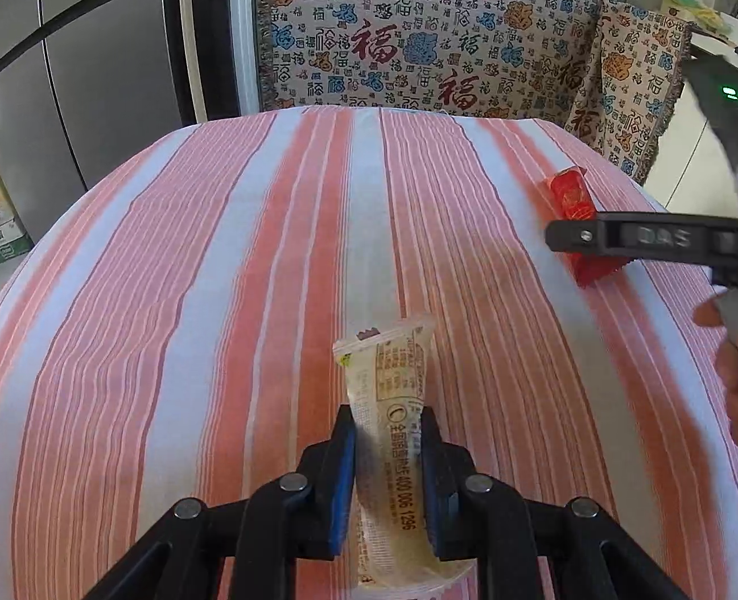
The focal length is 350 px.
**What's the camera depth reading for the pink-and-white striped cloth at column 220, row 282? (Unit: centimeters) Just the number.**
15.5

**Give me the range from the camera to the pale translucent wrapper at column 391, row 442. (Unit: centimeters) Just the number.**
10.4

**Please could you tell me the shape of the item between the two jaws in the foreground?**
It is long and narrow, roughly like a stick.

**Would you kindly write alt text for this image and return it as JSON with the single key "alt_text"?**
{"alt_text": "Black gripper jaws holding a pale packet with printed Chinese text above a striped tablecloth, with a red wrapped item to the right"}

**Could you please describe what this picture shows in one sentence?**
A black gripper holds a pale wrapped packet over a striped cloth in red, pink and white, with a red wrapped item and part of another device with a hand near it on the right.

